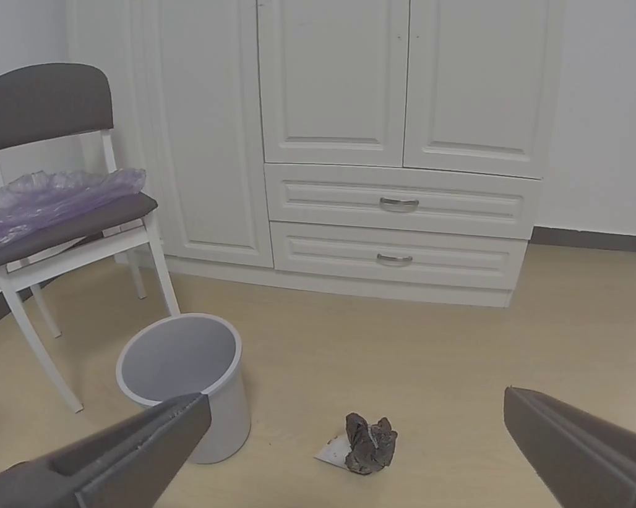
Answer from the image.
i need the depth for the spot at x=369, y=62 In camera coordinates, the spot at x=369, y=62 has a depth of 721 mm.
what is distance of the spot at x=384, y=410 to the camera From where the picture was taken, the spot at x=384, y=410 is about 678 mm away.
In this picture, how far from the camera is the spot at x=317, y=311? The distance from the camera to the spot at x=317, y=311 is 1019 mm.
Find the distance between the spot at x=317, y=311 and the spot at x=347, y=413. The real-world distance between the spot at x=317, y=311 and the spot at x=347, y=413 is approximately 387 mm.
